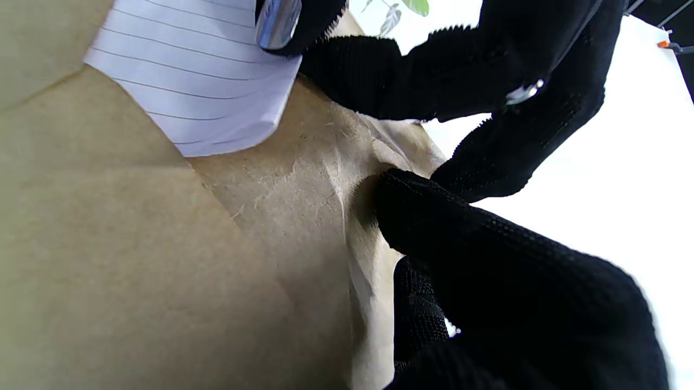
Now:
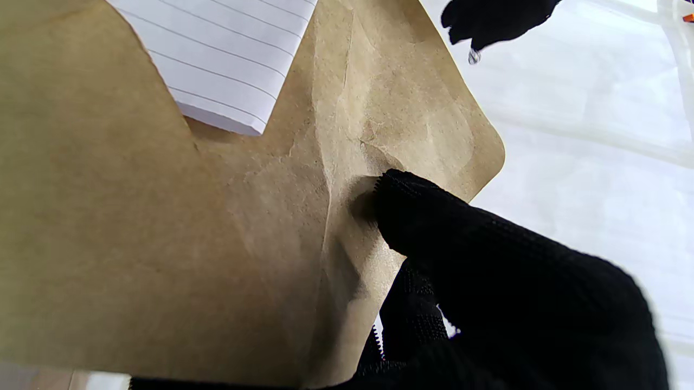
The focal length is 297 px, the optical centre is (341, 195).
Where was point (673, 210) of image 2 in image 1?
[663, 231]
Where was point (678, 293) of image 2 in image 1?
[674, 316]
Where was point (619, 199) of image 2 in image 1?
[610, 221]
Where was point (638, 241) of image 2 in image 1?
[632, 263]
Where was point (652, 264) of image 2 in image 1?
[647, 286]
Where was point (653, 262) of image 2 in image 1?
[647, 284]
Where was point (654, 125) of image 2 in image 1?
[638, 148]
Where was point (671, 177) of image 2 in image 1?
[658, 198]
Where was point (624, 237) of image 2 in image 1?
[618, 260]
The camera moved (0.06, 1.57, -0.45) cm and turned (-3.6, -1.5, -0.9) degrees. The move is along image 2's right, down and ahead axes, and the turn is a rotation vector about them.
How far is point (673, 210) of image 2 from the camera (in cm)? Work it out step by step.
Match in image 1: (663, 231)
Lens distortion: too large to triangulate
Estimated depth ≈ 53.7 cm
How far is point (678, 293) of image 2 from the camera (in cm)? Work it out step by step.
Match in image 1: (674, 316)
Lens distortion: too large to triangulate
Estimated depth ≈ 48.0 cm
